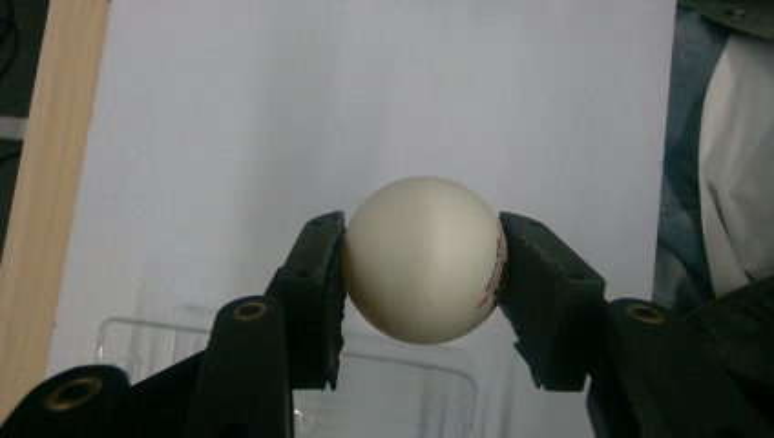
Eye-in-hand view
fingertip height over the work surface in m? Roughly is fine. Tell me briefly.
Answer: To bring its tips level with the work surface, the hand must descend 0.21 m.
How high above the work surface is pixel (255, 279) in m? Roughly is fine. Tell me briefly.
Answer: Measured up from the work surface, pixel (255, 279) is at 0.00 m.
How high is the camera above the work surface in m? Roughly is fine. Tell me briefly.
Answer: The camera is 0.33 m above the work surface.
